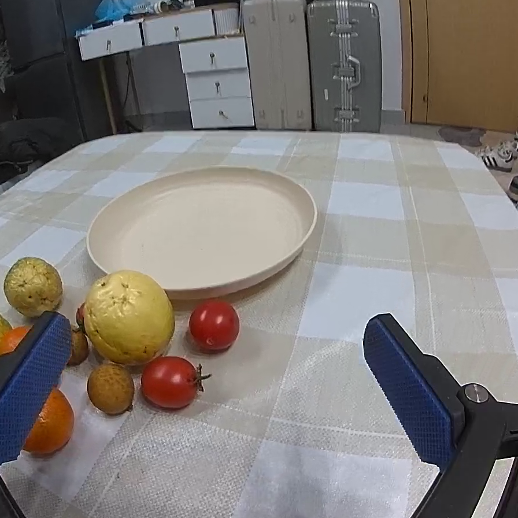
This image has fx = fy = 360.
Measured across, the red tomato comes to 3 centimeters.
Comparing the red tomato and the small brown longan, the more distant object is the red tomato.
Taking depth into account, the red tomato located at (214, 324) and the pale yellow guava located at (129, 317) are 5 centimeters apart.
